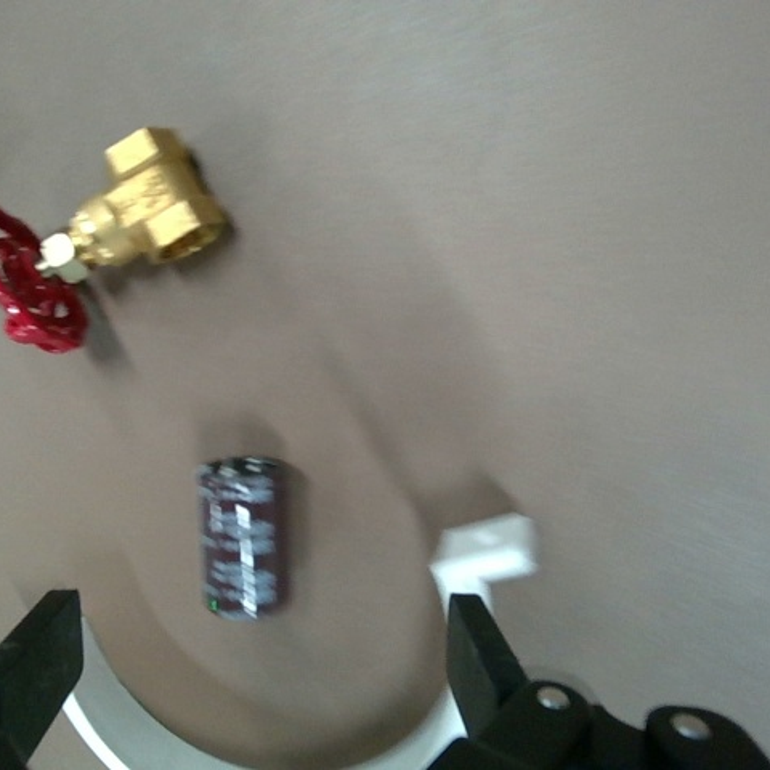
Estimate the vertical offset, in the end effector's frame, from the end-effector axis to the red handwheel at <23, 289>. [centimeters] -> up 9.1 centimeters
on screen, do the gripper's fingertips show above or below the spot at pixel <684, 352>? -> below
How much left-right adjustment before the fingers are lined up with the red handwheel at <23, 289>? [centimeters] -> left 7.5 centimeters
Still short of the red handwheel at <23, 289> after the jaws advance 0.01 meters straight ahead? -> yes
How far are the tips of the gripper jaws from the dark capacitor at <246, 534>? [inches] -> approximately 1.4 inches
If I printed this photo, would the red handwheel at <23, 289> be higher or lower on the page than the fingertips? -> higher
